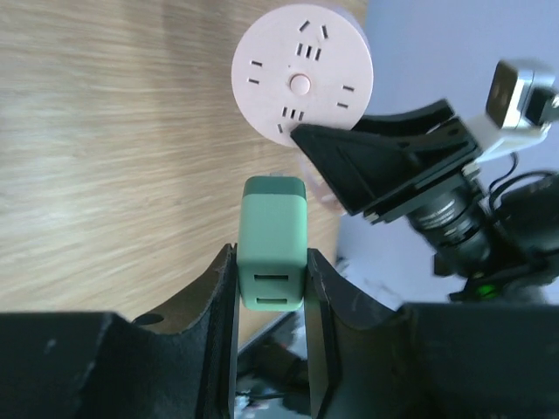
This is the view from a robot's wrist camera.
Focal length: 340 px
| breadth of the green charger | 2.5 centimetres |
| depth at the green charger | 12.6 centimetres |
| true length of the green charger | 5.3 centimetres |
